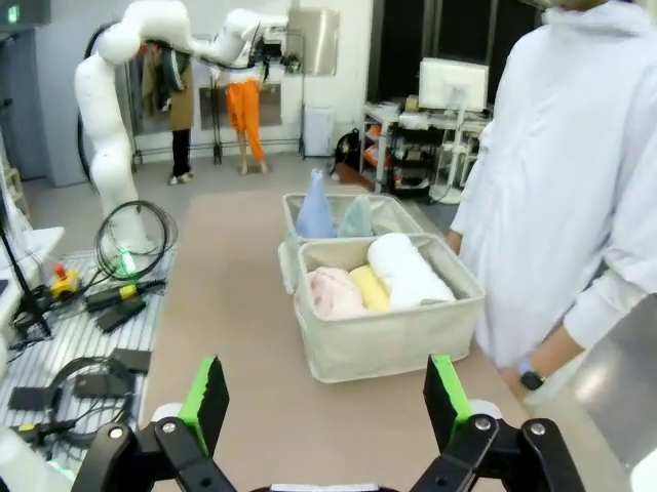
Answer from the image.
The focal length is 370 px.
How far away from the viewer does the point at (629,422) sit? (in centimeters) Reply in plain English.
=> Along the camera's viewing axis, the point at (629,422) is 132 centimeters out.
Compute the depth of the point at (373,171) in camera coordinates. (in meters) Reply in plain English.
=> Seen from the camera, the point at (373,171) lies at a depth of 3.89 meters.
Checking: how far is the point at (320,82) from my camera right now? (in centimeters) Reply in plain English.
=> The estimated depth of the point at (320,82) from the camera is 414 centimeters.
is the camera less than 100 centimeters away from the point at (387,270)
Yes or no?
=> Yes
